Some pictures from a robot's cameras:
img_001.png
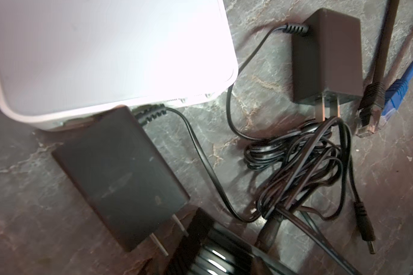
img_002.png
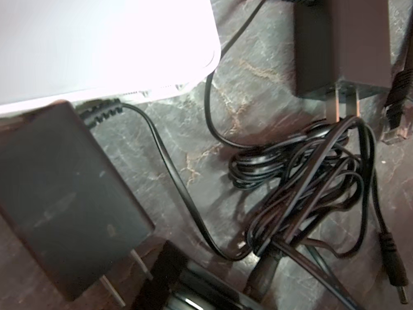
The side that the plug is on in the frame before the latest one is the right.
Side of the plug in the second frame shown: right.
